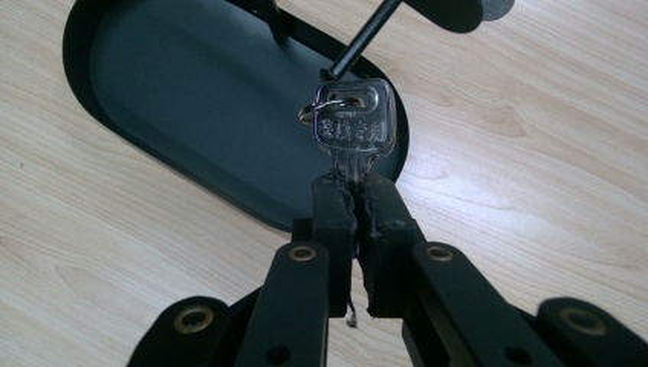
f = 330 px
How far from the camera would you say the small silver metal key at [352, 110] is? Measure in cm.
around 10 cm
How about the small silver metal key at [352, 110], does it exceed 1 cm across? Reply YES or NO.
YES
